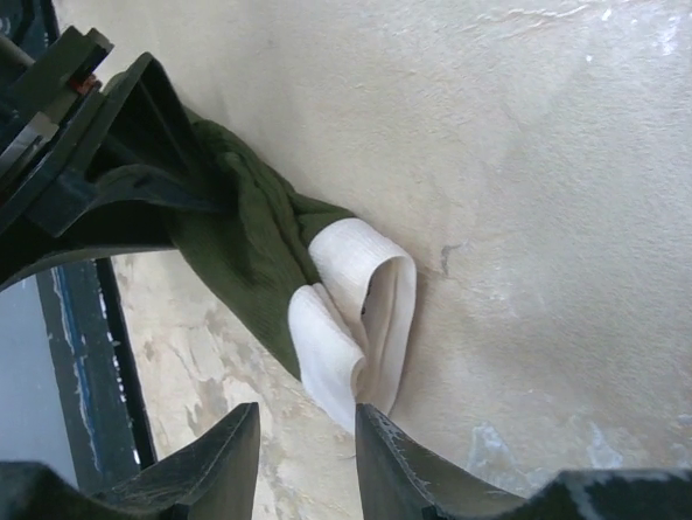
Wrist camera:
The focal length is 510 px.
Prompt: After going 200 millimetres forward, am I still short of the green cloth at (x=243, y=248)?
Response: no

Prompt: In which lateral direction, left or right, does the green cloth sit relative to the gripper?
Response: left

